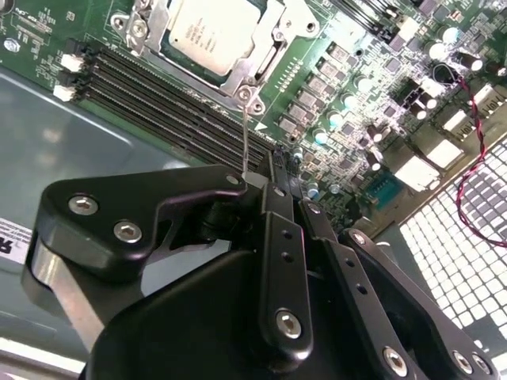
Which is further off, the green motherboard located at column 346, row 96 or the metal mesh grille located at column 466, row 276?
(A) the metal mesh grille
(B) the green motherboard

B

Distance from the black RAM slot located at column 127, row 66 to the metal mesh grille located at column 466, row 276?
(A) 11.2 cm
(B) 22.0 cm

B

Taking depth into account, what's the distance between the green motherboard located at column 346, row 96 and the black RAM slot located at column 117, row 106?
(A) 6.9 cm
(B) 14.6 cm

B

